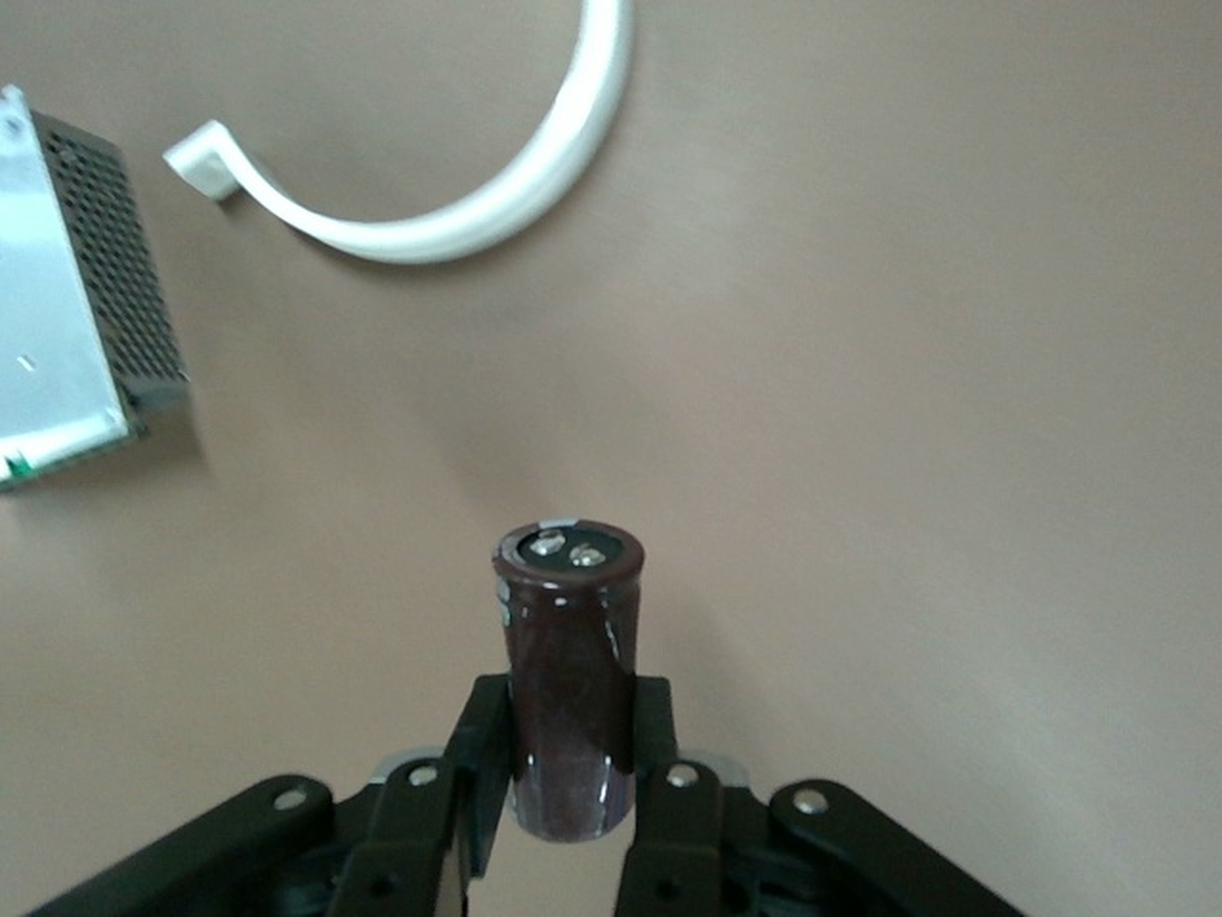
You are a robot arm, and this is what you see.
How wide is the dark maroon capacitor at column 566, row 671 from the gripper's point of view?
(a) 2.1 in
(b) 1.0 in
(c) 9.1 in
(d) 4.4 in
b
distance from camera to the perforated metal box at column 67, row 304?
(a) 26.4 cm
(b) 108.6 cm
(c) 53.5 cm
a
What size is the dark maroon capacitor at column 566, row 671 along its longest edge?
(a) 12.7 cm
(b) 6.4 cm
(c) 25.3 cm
b
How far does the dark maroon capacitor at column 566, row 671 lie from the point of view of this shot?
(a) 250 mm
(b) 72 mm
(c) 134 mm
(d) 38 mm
c
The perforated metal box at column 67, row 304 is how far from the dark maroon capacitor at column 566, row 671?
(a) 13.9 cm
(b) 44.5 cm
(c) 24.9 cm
c
